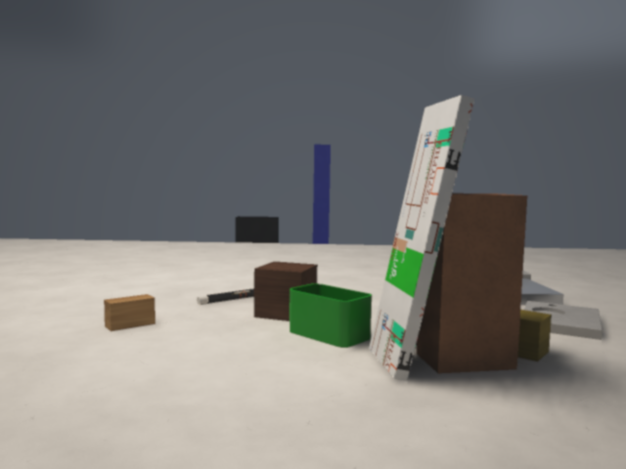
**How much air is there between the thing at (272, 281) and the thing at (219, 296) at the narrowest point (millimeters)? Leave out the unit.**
46

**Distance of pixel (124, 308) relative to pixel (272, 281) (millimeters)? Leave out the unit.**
140

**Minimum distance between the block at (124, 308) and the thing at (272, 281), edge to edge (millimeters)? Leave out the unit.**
96

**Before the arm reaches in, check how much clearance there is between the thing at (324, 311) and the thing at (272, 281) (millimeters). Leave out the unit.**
10

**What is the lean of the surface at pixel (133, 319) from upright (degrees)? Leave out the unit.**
0

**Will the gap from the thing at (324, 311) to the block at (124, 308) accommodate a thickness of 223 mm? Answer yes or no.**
no

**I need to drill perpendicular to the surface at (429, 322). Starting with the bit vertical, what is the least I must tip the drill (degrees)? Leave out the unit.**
90

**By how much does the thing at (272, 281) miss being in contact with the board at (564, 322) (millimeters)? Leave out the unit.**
203

